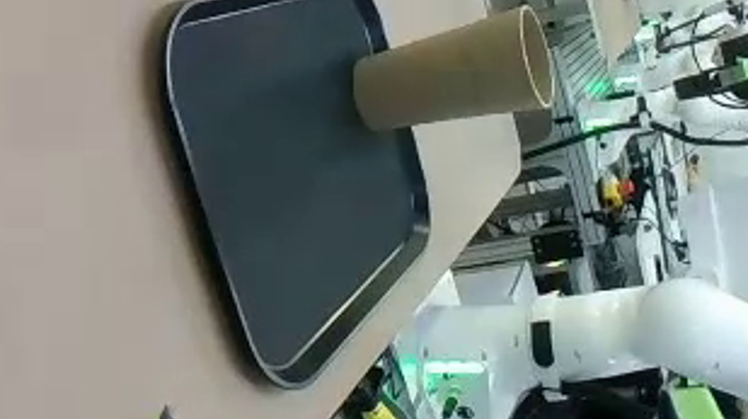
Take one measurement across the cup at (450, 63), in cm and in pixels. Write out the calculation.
True span ≈ 7.0 cm
Edge pixels: (446, 33), (458, 117)
Apparent span = √((458 - 446)² + (117 - 33)²) = 85 px
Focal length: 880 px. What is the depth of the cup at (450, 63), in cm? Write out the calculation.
Distance from the camera = focal length · true span / apparent span = 880 · 7.0 / 85 = 72.5 cm
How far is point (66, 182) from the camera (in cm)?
41.8
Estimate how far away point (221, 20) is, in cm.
57.8
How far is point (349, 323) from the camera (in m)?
0.642
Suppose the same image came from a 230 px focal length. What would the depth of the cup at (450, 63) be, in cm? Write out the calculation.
Distance from the camera = focal length · true span / apparent span = 230 · 7.0 / 85 = 18.9 cm
